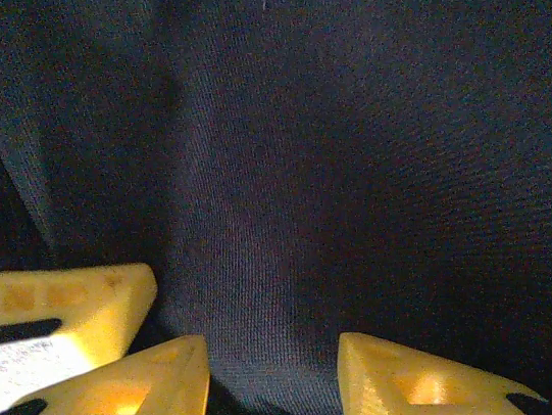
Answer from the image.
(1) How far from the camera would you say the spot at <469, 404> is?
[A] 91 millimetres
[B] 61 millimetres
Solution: [B] 61 millimetres
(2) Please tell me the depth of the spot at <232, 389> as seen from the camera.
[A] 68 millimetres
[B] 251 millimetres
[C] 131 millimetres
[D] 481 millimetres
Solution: [C] 131 millimetres
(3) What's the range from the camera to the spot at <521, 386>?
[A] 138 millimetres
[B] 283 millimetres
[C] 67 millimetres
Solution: [C] 67 millimetres
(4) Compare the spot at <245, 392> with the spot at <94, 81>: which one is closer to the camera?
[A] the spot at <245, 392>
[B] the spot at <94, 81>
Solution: [A] the spot at <245, 392>
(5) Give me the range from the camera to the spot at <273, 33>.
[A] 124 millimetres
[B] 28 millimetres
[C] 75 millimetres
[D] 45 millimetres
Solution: [A] 124 millimetres
